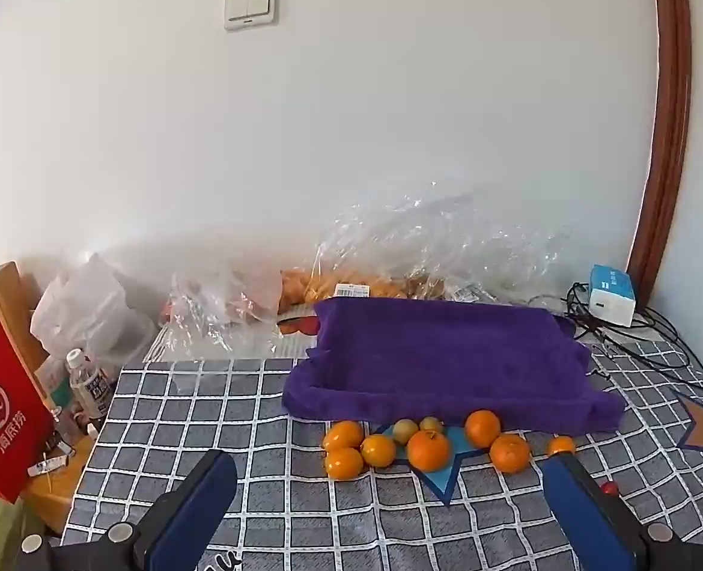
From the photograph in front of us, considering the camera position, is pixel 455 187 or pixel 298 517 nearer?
pixel 298 517

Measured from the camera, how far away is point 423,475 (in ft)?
1.036

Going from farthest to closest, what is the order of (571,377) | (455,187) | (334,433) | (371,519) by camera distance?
(455,187) → (571,377) → (334,433) → (371,519)

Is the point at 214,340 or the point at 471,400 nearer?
the point at 471,400

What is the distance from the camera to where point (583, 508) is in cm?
6.7

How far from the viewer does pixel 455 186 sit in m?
0.618

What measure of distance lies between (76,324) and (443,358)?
0.610m

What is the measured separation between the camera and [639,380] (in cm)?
40.3

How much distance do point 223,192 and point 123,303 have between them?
27.1 centimetres

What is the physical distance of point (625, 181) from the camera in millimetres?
596

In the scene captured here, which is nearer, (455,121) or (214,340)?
(214,340)

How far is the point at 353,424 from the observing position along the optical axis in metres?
0.349

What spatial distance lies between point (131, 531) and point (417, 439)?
0.990ft

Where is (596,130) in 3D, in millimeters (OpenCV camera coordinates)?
(456, -327, 558)

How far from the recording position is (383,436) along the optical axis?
333mm

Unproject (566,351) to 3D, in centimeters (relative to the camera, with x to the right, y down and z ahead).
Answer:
(28.2, 8.0, 42.4)

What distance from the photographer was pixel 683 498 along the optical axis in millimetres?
218

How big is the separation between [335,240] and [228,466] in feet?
1.749

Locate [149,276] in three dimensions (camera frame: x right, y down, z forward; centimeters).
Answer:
(-41.1, -3.3, 67.6)

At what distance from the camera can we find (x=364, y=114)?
0.569 metres

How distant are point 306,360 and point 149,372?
0.747ft

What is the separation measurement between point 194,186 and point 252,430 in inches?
17.71

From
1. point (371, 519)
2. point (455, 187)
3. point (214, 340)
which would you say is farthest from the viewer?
point (455, 187)
